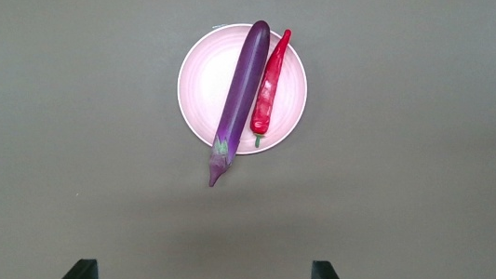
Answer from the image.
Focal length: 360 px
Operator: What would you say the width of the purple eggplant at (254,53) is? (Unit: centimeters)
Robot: 3.8 cm.
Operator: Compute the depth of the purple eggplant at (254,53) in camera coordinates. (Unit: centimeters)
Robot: 52.2 cm.
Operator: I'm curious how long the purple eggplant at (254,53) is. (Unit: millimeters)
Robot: 258 mm.
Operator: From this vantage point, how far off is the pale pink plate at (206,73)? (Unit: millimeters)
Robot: 574 mm.
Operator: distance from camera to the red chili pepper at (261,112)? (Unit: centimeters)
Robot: 54.7 cm.
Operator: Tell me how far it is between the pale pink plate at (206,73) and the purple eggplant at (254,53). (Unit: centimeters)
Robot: 9.2 cm.
